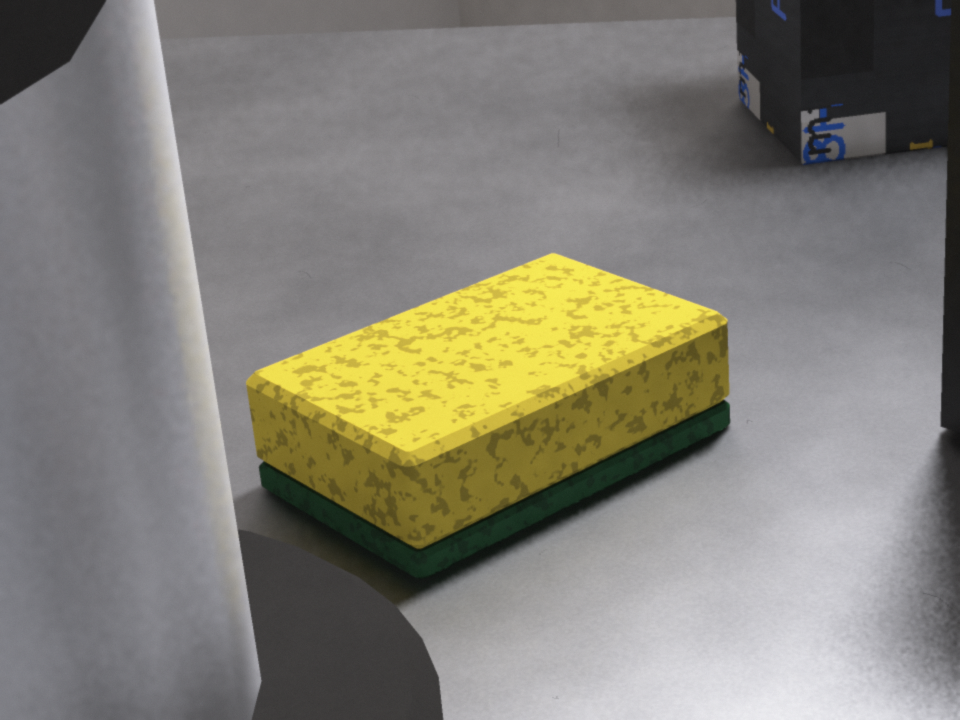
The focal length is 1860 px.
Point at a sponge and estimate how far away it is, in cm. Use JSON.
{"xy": [488, 409], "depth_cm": 35.7}
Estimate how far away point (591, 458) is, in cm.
37.4
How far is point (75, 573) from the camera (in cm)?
21.9
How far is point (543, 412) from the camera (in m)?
0.36
